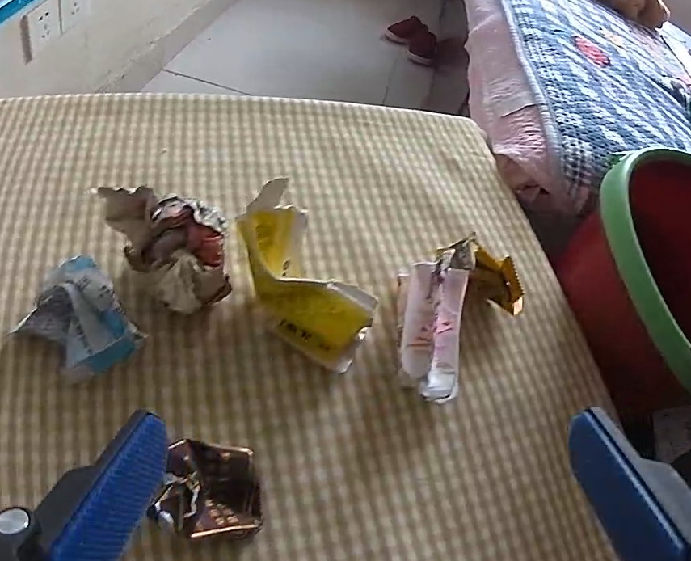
viewer distance to the surface at (x=389, y=423) = 0.299 m
far object the surface at (x=353, y=165) vs the surface at (x=354, y=414) = the surface at (x=353, y=165)
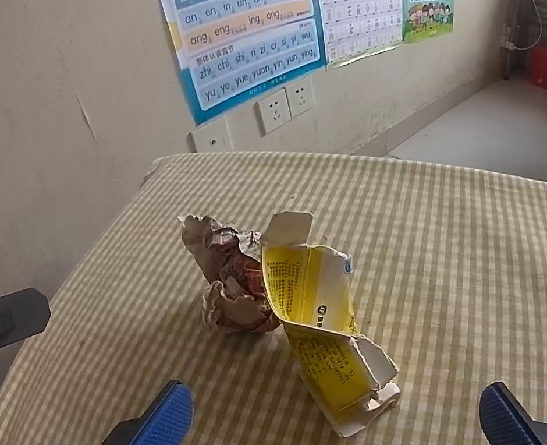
viewer distance to the surface at (x=246, y=290) = 0.224 m
far object the surface at (x=276, y=78) vs the surface at (x=464, y=147) = the surface at (x=464, y=147)
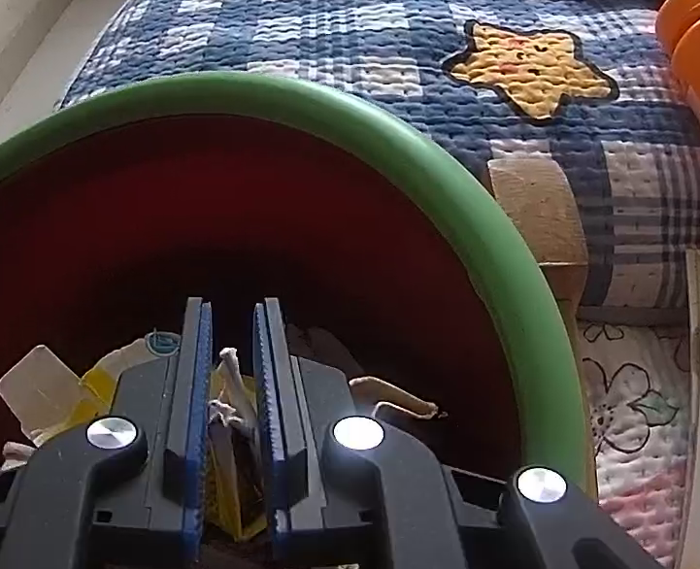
viewer distance to the surface at (x=159, y=439) = 0.083 m
far object the surface at (x=673, y=127) vs the surface at (x=446, y=243) = the surface at (x=673, y=127)
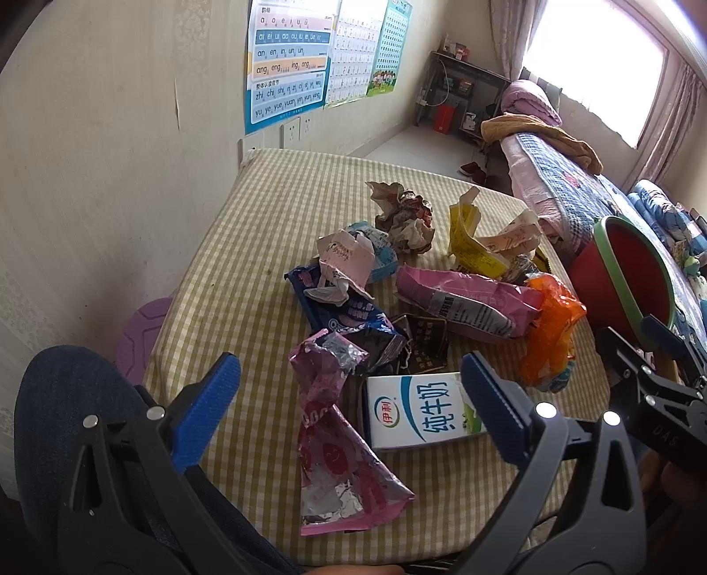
viewer distance to the surface at (x=286, y=454) = 0.161 m
far object the surface at (x=308, y=461) vs the surface at (x=332, y=105) = the surface at (x=332, y=105)
